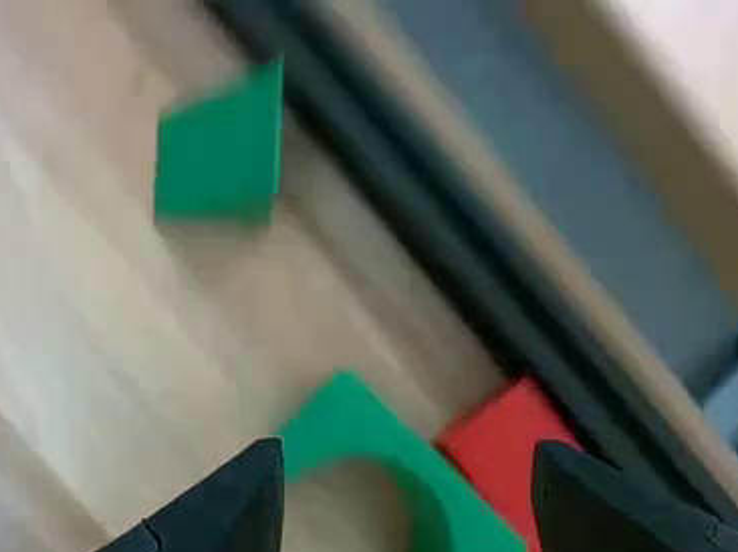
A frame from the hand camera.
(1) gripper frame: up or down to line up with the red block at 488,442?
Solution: Down.
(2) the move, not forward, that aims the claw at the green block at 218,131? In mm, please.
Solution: Left 46 millimeters, up 53 millimeters.
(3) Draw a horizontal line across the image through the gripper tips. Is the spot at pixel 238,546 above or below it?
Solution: Below.
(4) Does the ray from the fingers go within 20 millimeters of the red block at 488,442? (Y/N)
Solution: N.
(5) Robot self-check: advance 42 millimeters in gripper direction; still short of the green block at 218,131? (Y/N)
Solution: Y.
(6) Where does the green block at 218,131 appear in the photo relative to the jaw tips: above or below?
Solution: Above.
